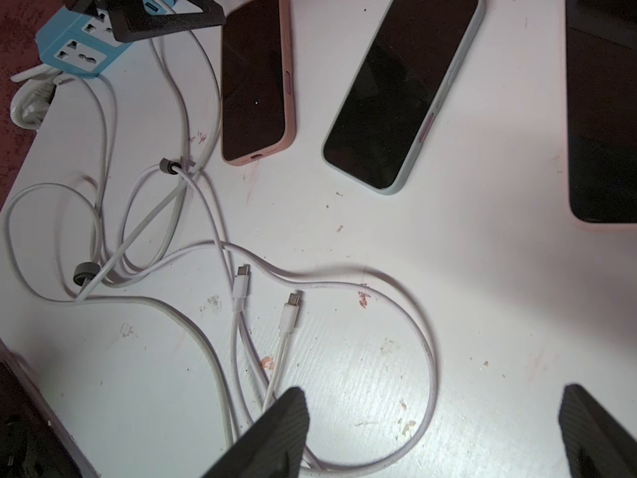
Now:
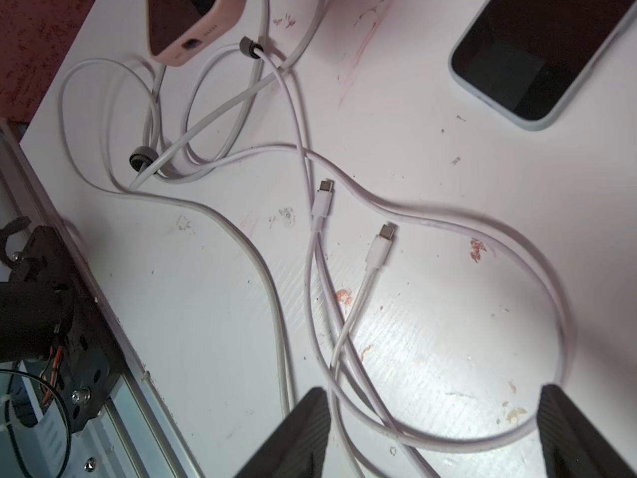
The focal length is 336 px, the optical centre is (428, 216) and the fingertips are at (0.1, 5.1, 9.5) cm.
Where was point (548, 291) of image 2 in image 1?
[414, 321]
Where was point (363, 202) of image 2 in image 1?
[272, 278]
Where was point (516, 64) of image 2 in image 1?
[368, 147]
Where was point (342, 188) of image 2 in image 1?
[256, 270]
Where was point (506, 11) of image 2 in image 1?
[355, 108]
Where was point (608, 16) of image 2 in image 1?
[423, 101]
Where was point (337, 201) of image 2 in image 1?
[253, 282]
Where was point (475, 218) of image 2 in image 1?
[359, 272]
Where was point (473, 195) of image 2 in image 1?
[356, 254]
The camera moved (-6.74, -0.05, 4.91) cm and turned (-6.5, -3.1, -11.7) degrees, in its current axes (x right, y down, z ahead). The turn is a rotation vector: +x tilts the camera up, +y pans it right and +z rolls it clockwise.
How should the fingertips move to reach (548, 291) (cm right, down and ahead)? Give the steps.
Match in image 1: (414, 321)
Lens distortion: small
With the camera's turn undone = (414, 321) rotated by (6.5, 3.1, 11.7) degrees = (416, 277)
Parallax in x = 416 - 548 = -132 px
Pixels from centre = 416 - 428 = -12 px
Depth = (focal length * move right - pixels from centre * move ahead) / parallax = (336 * (-6.74) - (-12) * 4.91) / (-132) = (-2264.64 - (-58.92)) / (-132) = -2205.72 / (-132) = 16.7 cm
Right of the camera ~ 6.0 cm
Down from the camera ~ 3.5 cm
Offset = (right, down, depth) - fingertips = (6.0, 3.5, 16.7) - (0.1, 5.1, 9.5) = (5.9, -1.6, 7.2) cm
Would the fingertips close on that exact spot? no
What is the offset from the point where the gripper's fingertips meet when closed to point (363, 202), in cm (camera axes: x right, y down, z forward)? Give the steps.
Match in image 1: (272, 278)
Lens distortion: small
With the camera's turn undone = (272, 278) rotated by (6.5, 3.1, 11.7) degrees = (290, 209)
Parallax in x = 290 - 363 = -73 px
Pixels from centre = 290 - 428 = -138 px
Depth = (focal length * move right - pixels from centre * move ahead) / parallax = (336 * (-6.74) - (-138) * 4.91) / (-73) = (-2264.64 - (-677.58)) / (-73) = -1587.06 / (-73) = 21.7 cm
Right of the camera = (x - centre x) * depth / focal length = (363 - 428) * 21.7 / 336 = -4.2 cm
Down from the camera = (y - centre y) * depth / focal length = (202 - 216) * 21.7 / 336 = -0.9 cm
Offset = (right, down, depth) - fingertips = (-4.2, -0.9, 21.7) - (0.1, 5.1, 9.5) = (-4.3, -6.0, 12.2) cm
Would the fingertips close on that exact spot? no
